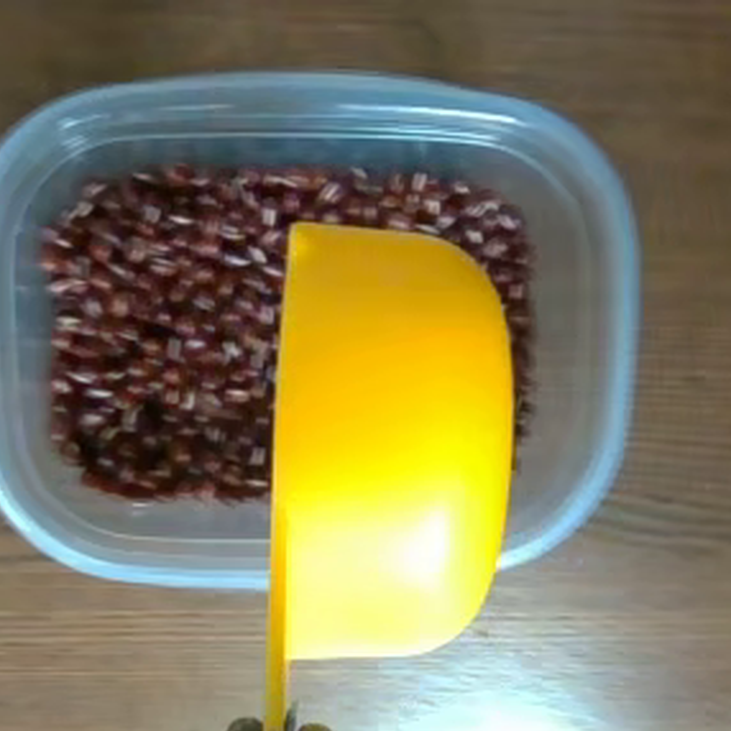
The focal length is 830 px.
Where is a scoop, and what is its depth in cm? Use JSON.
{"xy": [394, 356], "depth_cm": 10.4}
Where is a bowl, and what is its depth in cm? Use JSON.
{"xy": [226, 118], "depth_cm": 19.1}
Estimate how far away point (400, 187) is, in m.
0.224
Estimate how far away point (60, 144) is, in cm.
18.6
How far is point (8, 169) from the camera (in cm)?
18.5
